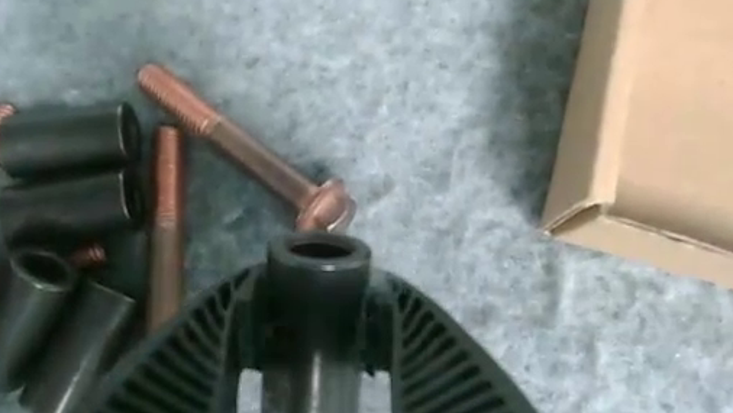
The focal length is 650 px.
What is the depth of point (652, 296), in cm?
17.6
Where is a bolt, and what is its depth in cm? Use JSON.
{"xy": [326, 207], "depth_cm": 16.8}
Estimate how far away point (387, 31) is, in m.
0.20
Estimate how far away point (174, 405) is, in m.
0.09
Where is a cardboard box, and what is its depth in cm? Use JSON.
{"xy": [677, 170], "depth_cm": 18.3}
